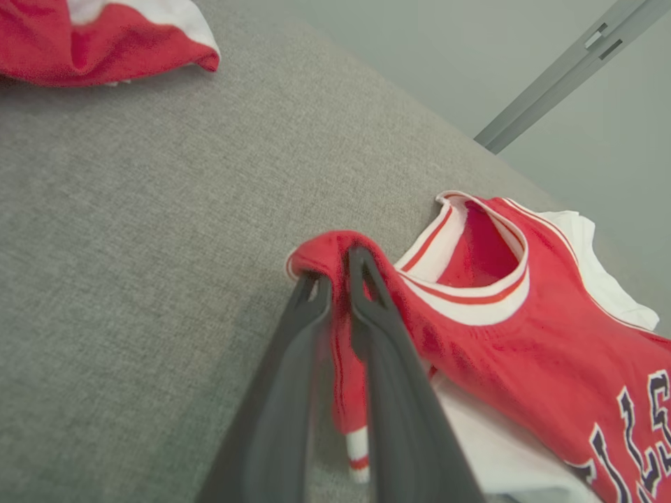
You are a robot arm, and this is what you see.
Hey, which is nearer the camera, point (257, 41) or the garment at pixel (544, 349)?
garment at pixel (544, 349)
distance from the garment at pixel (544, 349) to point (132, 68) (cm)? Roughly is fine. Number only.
22
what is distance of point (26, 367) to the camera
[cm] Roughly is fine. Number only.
10
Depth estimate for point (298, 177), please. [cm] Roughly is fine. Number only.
18
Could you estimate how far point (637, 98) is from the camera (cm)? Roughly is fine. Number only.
55
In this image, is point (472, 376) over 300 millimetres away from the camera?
No.
